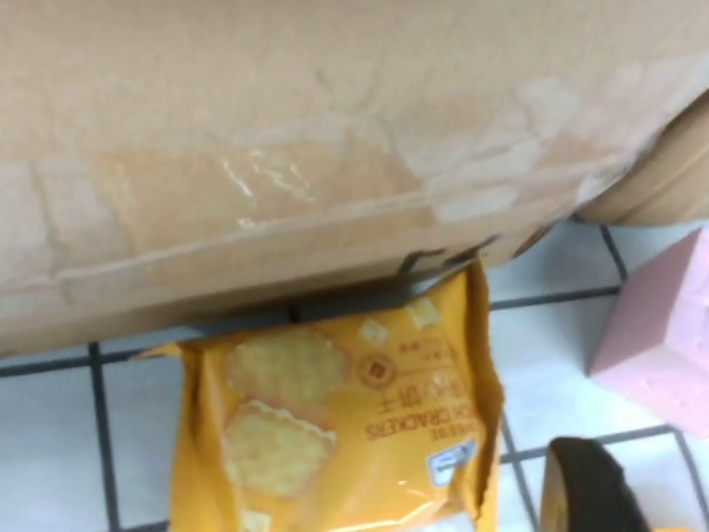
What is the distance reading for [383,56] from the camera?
3.76 inches

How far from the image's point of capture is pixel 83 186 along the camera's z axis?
10.7 cm

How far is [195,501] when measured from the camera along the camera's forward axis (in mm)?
163

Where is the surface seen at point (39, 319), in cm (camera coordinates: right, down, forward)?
(-6.2, 1.1, 16.0)

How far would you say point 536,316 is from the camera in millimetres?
222

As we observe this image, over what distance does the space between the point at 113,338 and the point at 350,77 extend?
0.117m

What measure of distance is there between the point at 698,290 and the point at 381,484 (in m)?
0.093

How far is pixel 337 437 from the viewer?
0.551 feet

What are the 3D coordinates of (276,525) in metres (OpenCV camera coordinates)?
(-0.016, 0.052, 0.161)

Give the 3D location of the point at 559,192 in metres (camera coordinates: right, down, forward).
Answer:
(0.040, -0.014, 0.160)

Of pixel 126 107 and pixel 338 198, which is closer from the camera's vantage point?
pixel 126 107

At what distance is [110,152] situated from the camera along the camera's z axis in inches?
3.93

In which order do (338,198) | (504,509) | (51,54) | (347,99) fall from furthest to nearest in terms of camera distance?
1. (504,509)
2. (338,198)
3. (347,99)
4. (51,54)

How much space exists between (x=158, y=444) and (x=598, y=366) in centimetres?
11.4

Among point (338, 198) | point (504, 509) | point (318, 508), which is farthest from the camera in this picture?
point (504, 509)

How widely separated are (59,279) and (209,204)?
0.035m

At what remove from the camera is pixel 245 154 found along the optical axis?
0.110m

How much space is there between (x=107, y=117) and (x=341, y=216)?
0.057 m

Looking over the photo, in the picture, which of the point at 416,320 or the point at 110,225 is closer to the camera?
the point at 110,225

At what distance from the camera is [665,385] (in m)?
0.204

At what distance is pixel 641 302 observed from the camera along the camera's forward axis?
0.693ft

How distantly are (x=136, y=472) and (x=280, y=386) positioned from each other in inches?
1.68

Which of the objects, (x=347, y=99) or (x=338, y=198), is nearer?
(x=347, y=99)
